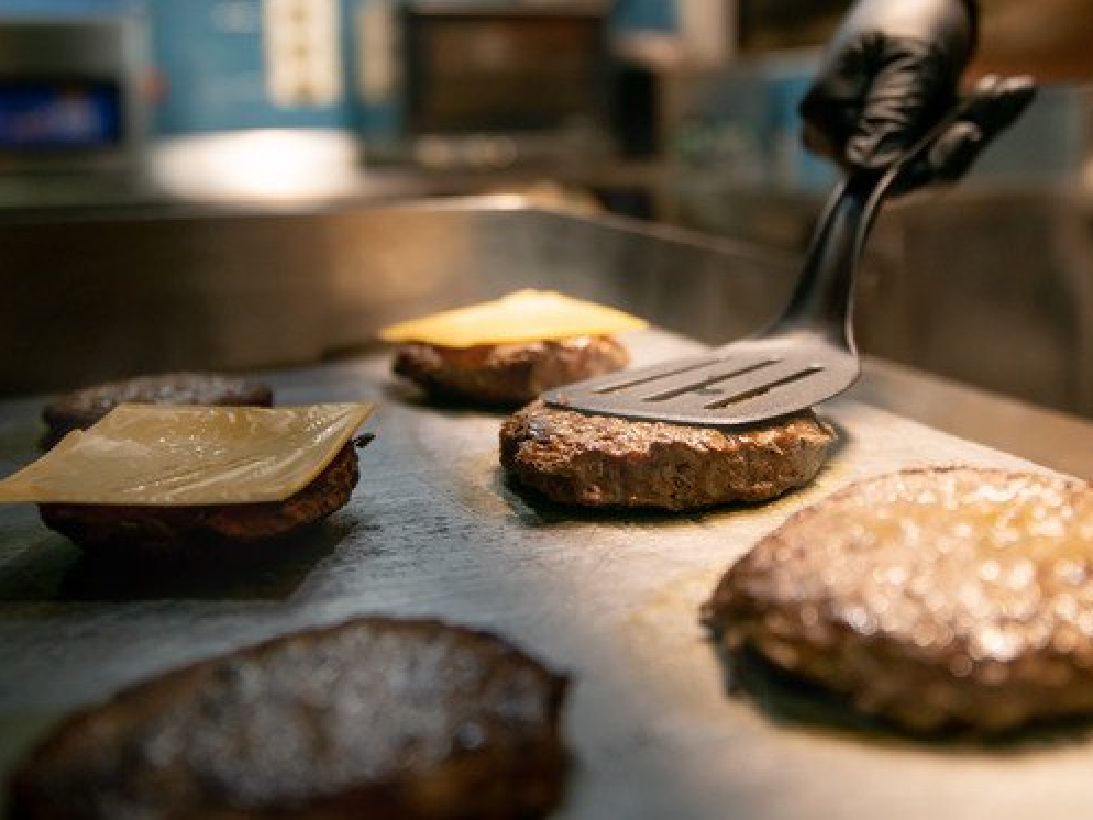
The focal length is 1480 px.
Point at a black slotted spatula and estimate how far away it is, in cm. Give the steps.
Pixel: (784, 344)
Edges: (630, 418), (1030, 93)
Apparent size = √((1030 − 630)² + (418 − 93)²) = 515 px
Physical size ≈ 15.4 cm
Distance from the camera = focal length × physical size ÷ apparent size = 1480 × 15.4 ÷ 515 = 44.3 cm
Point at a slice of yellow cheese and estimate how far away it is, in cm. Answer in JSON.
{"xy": [188, 456], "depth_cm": 39.3}
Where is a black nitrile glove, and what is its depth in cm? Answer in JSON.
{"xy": [907, 75], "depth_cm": 50.3}
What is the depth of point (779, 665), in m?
0.304
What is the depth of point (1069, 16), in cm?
55.9
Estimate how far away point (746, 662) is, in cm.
31.6
